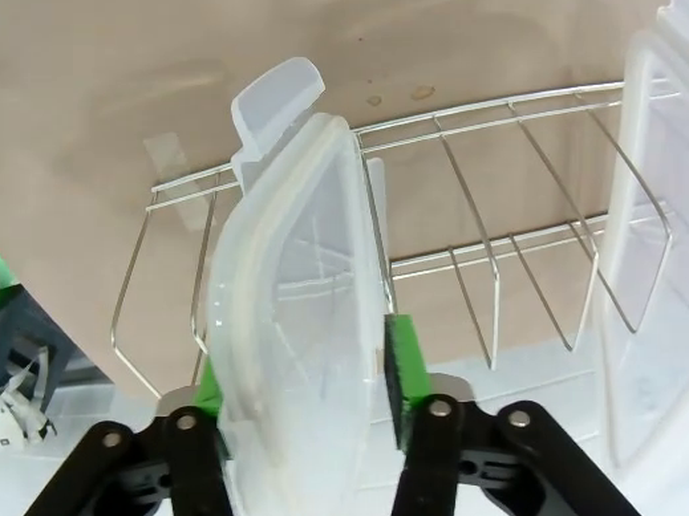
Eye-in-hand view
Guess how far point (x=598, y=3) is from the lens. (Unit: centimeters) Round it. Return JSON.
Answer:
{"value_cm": 18}
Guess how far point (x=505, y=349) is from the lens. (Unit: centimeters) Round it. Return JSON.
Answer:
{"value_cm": 35}
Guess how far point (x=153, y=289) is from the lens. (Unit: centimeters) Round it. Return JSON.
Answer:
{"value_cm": 30}
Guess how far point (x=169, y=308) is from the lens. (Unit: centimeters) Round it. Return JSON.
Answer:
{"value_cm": 31}
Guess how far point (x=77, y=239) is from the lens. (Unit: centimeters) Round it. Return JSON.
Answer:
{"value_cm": 27}
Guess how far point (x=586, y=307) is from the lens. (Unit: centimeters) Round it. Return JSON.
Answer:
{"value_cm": 31}
